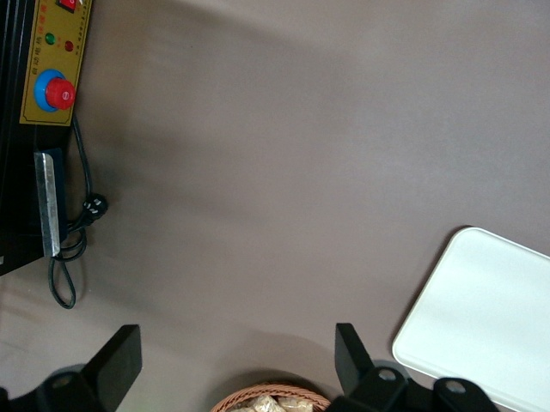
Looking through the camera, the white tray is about 20.8 inches away.
